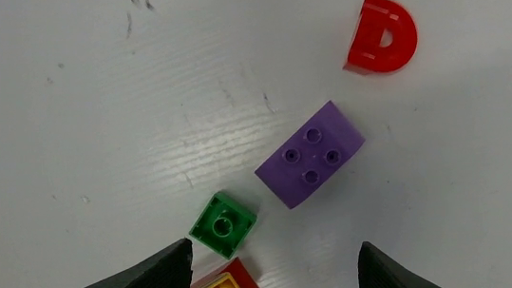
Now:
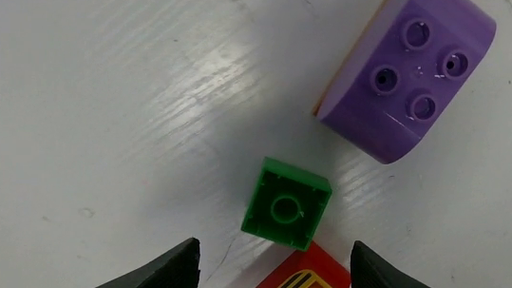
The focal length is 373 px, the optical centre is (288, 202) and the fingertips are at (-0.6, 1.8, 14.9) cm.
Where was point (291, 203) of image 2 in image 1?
[227, 223]
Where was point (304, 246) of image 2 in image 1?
[229, 255]
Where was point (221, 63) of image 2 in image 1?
[206, 125]
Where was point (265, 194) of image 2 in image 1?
[210, 213]
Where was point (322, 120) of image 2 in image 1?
[255, 173]
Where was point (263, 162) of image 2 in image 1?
[216, 192]
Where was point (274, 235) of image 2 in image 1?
[211, 243]
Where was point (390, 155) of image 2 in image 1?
[291, 203]
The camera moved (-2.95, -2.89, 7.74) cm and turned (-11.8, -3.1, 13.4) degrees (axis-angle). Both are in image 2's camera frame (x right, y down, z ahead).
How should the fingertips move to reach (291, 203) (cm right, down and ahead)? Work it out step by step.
In image 1: (227, 223)
Lens distortion: small
With the camera's turn undone = (227, 223) rotated by (11.8, 3.1, -13.4) degrees = (245, 158)
Disparity in x = 245 - 291 = -46 px
Pixels from centre = 245 - 288 = -43 px
Depth = (focal length · move right - pixels from centre · move ahead) / disparity = (373 · (-2.95) - (-43) · 7.74) / (-46) = (-1100.35 - (-332.82)) / (-46) = -767.53 / (-46) = 16.7 cm
Right of the camera = (x - centre x) · depth / focal length = (291 - 288) · 16.7 / 373 = 0.1 cm
Down from the camera = (y - centre y) · depth / focal length = (203 - 202) · 16.7 / 373 = 0.0 cm
Offset = (right, down, depth) - fingertips = (0.1, 0.0, 16.7) - (-0.6, 1.8, 14.9) = (0.7, -1.8, 1.8) cm
Between the fingers? no
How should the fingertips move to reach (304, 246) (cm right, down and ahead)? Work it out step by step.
In image 1: (229, 255)
Lens distortion: small
With the camera's turn undone = (229, 255) rotated by (11.8, 3.1, -13.4) degrees = (255, 188)
Disparity in y = 188 - 246 = -58 px
Pixels from centre = 188 - 202 = -14 px
Depth = (focal length · move down - pixels from centre · move ahead) / disparity = (373 · (-2.89) - (-14) · 7.74) / (-58) = (-1077.97 - (-108.36)) / (-58) = -969.61 / (-58) = 16.7 cm
Right of the camera = (x - centre x) · depth / focal length = (304 - 288) · 16.7 / 373 = 0.7 cm
Down from the camera = (y - centre y) · depth / focal length = (246 - 202) · 16.7 / 373 = 2.0 cm
Offset = (right, down, depth) - fingertips = (0.7, 2.0, 16.7) - (-0.6, 1.8, 14.9) = (1.3, 0.2, 1.8) cm
Between the fingers? maybe
